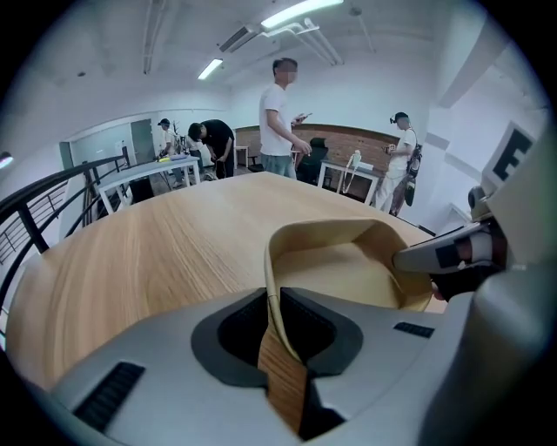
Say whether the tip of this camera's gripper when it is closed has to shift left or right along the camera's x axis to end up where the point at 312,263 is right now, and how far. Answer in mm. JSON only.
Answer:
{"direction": "right", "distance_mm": 36}

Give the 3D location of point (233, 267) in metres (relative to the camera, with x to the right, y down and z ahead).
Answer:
(-0.057, 0.063, 0.173)

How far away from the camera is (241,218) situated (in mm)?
280

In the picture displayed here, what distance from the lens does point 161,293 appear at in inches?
4.79

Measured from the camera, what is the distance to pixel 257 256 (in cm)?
19.4

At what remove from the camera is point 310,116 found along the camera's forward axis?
7.169ft

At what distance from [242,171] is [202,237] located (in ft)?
12.72

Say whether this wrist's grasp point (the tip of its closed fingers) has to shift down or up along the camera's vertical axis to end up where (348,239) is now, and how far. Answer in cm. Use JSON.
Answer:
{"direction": "up", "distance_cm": 3.2}

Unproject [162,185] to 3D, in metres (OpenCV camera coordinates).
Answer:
(-2.818, -0.962, 2.623)

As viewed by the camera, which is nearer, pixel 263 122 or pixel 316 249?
pixel 316 249

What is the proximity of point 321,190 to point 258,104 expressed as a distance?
3.93 meters

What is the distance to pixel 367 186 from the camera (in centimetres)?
213.2

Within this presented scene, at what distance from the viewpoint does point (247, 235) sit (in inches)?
9.19

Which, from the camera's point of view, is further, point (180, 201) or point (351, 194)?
point (351, 194)

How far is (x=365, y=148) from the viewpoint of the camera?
1852mm

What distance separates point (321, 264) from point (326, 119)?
2.93 metres

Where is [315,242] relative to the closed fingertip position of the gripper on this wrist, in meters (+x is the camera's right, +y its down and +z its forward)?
(0.040, -0.031, 0.037)

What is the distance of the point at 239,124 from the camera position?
11.642ft

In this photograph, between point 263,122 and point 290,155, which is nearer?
point 263,122

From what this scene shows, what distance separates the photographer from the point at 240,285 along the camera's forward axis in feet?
0.50

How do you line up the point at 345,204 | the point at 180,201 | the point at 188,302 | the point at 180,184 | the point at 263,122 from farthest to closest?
the point at 180,184 → the point at 263,122 → the point at 345,204 → the point at 180,201 → the point at 188,302

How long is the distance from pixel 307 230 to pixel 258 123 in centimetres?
408.8

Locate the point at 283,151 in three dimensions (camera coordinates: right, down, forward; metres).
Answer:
(0.081, -0.636, 1.060)

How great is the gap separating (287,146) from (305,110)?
6.823ft

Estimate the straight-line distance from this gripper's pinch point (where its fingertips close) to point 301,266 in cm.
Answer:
3.8

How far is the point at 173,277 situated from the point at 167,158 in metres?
1.86

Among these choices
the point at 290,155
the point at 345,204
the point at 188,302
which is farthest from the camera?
the point at 290,155
